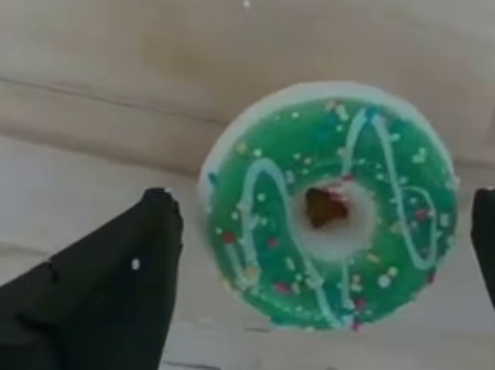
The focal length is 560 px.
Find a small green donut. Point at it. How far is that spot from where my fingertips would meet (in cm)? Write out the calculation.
Where the fingertips would meet: at (329, 212), depth: about 10.9 cm
Small green donut: at (329, 182), depth: about 10.0 cm
Forward = object depth - fingertip depth = 10.0 - 10.9 = -0.9 cm
Right of the fingertips: about -0.1 cm
Down from the fingertips: about -0.7 cm
Straight-line distance = sqrt(forward^2 + right^2 + down^2) = sqrt((-0.9)^2 + (-0.1)^2 + (-0.7)^2) = 1.1 cm
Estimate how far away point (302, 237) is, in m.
0.103
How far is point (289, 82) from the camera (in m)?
0.113
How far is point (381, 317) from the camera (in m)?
0.106
